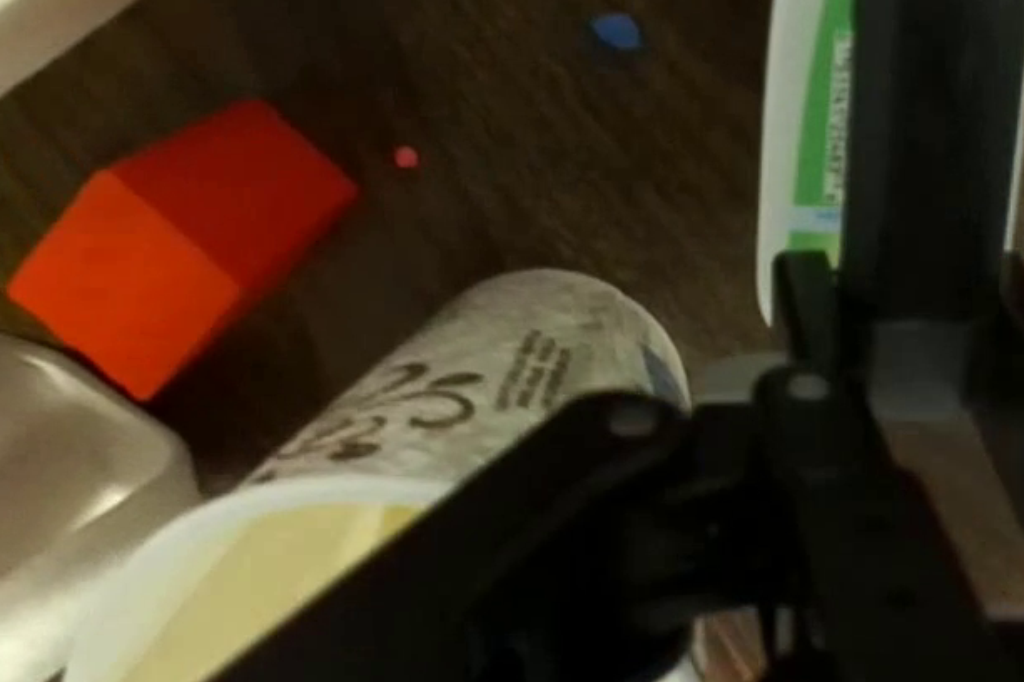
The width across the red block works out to 3.1 centimeters.
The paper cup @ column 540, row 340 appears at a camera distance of 21.0 centimeters.
